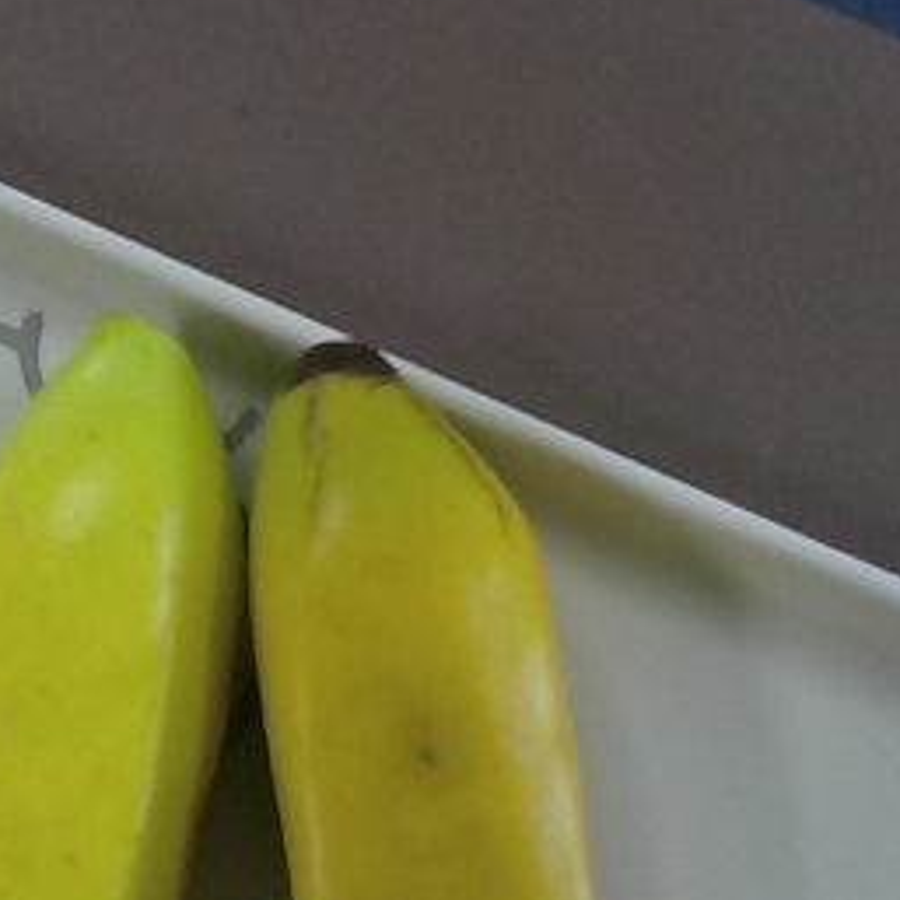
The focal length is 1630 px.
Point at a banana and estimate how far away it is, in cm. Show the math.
Position in the image: (404, 625)
Edge pixels: (276, 786), (571, 744)
Span in the image = √((571 − 276)² + (786 − 744)²) = 298 px
Physical span ≈ 3.0 cm
Depth = focal length × physical span / span in the image = 1630 × 3.0 / 298 = 16.4 cm
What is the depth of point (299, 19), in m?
0.21
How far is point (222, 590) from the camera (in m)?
0.17
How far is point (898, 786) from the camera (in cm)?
19.3
